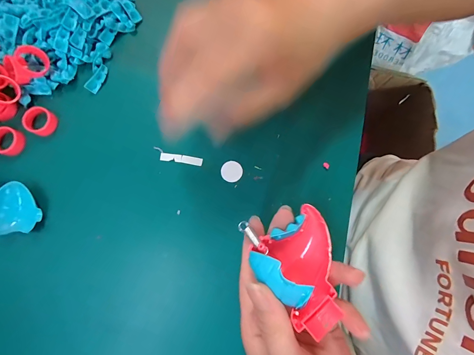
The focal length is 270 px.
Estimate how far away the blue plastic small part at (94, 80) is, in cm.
26.1
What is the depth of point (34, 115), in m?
0.245
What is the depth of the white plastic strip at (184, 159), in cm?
25.3
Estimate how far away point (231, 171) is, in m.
0.248
